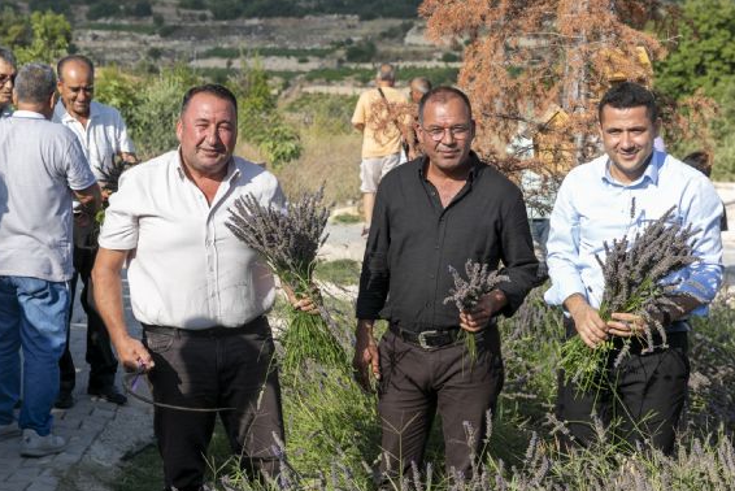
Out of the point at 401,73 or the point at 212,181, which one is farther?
the point at 401,73

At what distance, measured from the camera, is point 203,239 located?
14.2 ft

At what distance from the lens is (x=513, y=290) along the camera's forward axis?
4.19m

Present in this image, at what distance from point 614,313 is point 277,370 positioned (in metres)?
1.42

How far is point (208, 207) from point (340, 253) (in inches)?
319

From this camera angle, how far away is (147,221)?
435 centimetres

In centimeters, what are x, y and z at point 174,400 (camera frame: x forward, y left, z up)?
(442, 76, -61)

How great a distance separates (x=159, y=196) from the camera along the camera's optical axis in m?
4.33

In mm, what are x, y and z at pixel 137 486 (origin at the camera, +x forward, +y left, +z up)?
(5908, 1212, -1268)

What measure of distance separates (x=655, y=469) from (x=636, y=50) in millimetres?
4099

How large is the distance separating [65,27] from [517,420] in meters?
38.0

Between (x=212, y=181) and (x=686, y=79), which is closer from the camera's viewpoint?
(x=212, y=181)

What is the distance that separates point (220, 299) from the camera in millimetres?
4364

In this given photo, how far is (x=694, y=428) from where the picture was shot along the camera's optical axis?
5.45 m

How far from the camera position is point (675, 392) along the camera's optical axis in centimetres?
429

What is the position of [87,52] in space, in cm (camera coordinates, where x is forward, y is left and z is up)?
(5783, 1442, 994)

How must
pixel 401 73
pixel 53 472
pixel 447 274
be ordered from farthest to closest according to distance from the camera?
1. pixel 401 73
2. pixel 53 472
3. pixel 447 274

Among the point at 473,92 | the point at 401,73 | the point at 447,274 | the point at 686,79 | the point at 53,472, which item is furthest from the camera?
the point at 401,73

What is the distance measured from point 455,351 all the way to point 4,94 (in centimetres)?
351

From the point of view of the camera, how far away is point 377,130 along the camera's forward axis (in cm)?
789

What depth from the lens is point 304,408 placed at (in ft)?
17.9

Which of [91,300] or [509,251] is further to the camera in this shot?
[91,300]

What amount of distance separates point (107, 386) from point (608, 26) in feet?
13.2
